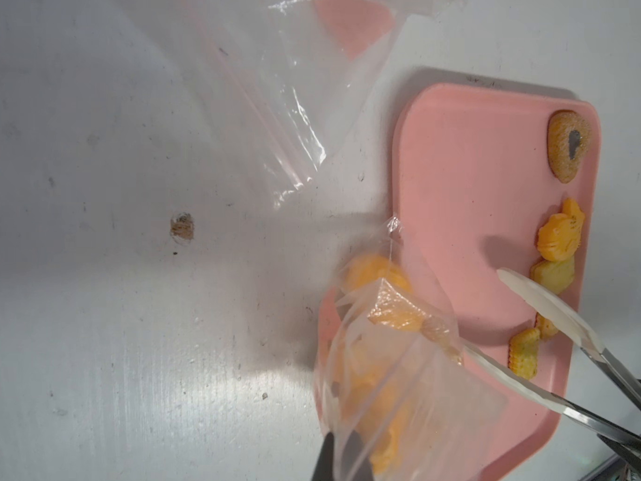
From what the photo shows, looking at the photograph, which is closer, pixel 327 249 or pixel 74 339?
pixel 74 339

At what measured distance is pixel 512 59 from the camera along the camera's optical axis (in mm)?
230

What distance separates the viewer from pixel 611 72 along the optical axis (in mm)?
297

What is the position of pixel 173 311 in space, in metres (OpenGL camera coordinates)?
(-0.067, -0.031, -0.142)

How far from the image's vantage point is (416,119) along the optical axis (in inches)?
7.36

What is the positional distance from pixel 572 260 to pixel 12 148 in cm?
35.8

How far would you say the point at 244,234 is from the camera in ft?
0.510

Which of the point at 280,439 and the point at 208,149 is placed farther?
the point at 280,439

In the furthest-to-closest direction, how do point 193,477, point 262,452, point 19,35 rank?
point 262,452
point 193,477
point 19,35

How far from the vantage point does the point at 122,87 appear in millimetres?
121

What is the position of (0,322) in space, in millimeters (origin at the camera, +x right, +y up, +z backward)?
(-112, -27, -109)

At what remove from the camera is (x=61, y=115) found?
0.112 m

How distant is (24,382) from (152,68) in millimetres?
121

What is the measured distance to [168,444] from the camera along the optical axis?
0.150 metres

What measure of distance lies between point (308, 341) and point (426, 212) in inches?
4.15

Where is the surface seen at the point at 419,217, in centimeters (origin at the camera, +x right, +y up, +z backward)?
(6.3, 1.3, -19.8)

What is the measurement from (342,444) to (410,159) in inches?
5.97

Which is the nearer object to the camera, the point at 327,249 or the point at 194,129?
the point at 194,129

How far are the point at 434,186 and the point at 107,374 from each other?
197mm

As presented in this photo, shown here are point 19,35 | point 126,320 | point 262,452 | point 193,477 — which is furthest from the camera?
point 262,452

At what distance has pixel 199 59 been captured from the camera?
133 mm

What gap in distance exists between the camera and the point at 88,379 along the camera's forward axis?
0.127 m

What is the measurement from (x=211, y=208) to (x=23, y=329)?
0.262 feet
